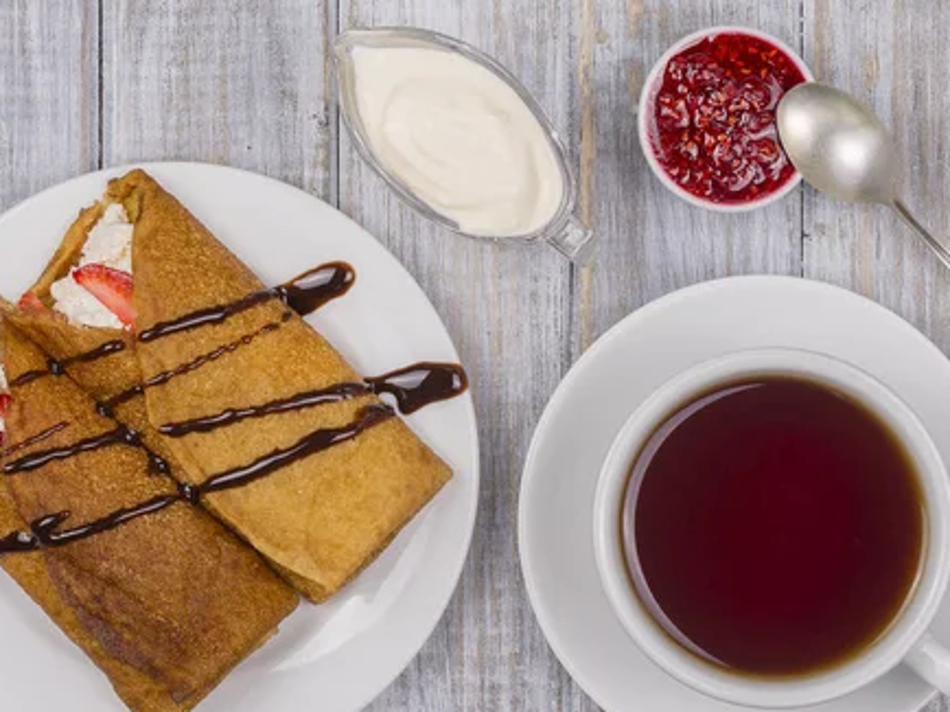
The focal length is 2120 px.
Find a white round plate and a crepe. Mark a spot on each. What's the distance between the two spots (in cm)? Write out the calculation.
White round plate: pixel (314, 634), depth ≈ 67.7 cm
Crepe: pixel (244, 373), depth ≈ 66.1 cm
Difference across the image ≈ 8.5 cm
Depth difference = 67.7 − 66.1 = 1.6 cm
Straight-line distance = √(difference across the image² + depth difference²) = √(8.5² + 1.6²) = 8.6 cm
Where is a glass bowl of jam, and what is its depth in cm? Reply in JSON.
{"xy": [721, 119], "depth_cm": 67.2}
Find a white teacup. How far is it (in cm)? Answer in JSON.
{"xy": [887, 642], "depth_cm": 59.1}
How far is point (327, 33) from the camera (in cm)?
69.6
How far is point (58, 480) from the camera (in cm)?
66.2
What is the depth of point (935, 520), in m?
0.595
